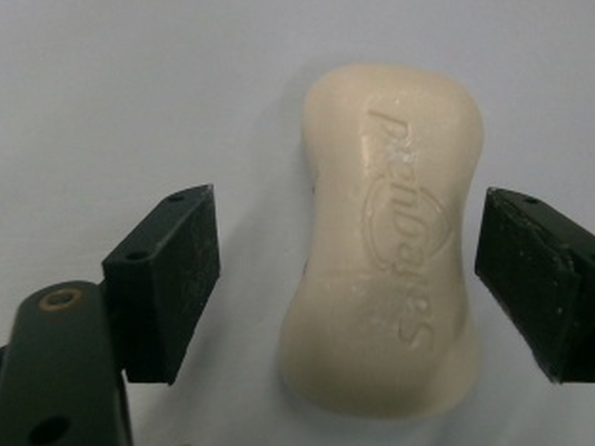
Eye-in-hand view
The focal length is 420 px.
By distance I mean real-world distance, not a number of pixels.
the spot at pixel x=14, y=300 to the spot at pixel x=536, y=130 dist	17.1 centimetres
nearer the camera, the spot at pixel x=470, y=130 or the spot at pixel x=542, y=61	the spot at pixel x=470, y=130
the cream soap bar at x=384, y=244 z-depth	9.6 centimetres
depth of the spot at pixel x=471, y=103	11.0 centimetres
